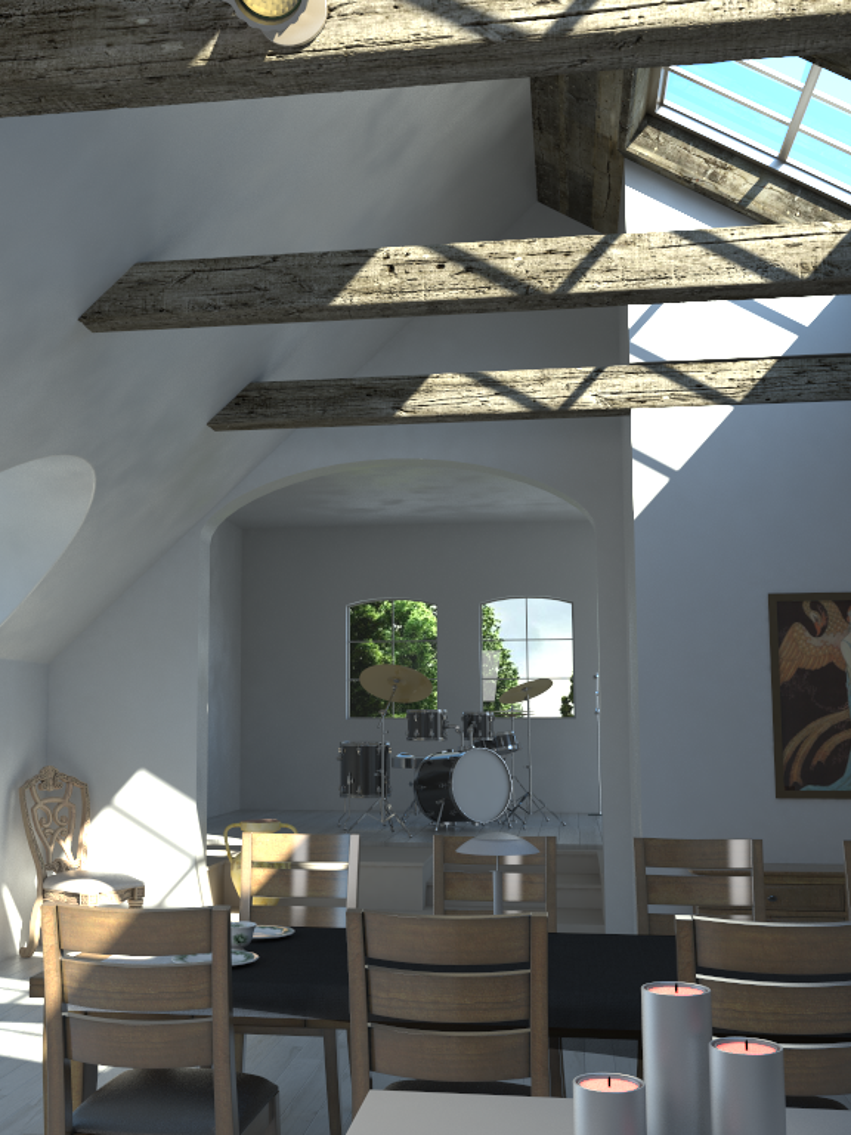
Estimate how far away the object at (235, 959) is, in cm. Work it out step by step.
Edges: (167, 958), (258, 958)
Real size ≈ 26.3 cm
Size in the image = 258 - 167 = 91 px
Focal length ≈ 1310 px
Distance from the camera = focal length * real size / size in the image = 1310 * 26.3 / 91 = 378.6 cm
